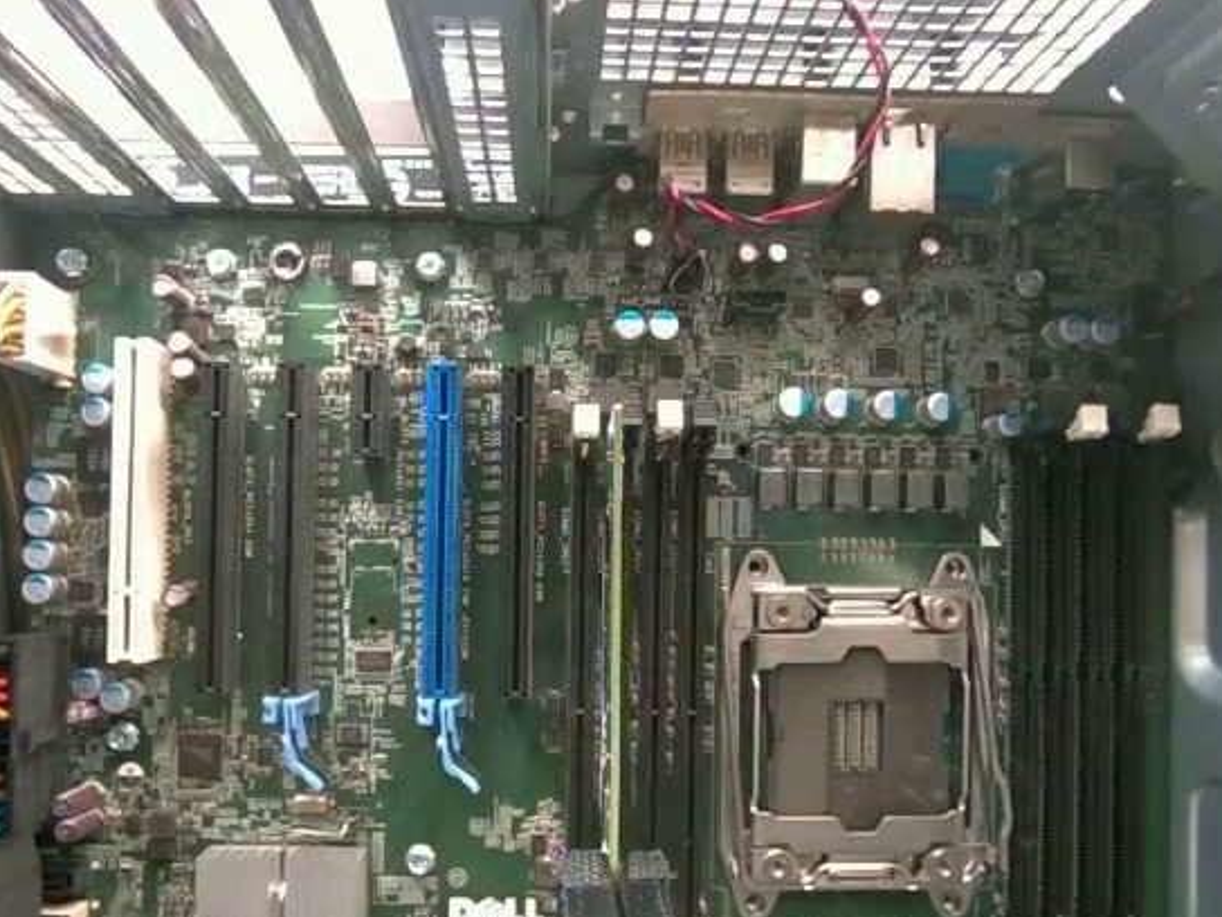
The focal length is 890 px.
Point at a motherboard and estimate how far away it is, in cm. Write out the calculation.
Location: (468, 554)
Edge pixels: (46, 623), (1162, 623)
Apparent size = 1162 - 46 = 1116 px
Real size ≈ 32.0 cm
Distance from the camera = focal length · real size / apparent size = 890 · 32.0 / 1116 = 25.5 cm
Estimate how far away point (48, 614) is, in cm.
24.7
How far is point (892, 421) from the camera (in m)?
0.253
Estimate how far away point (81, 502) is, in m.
0.247
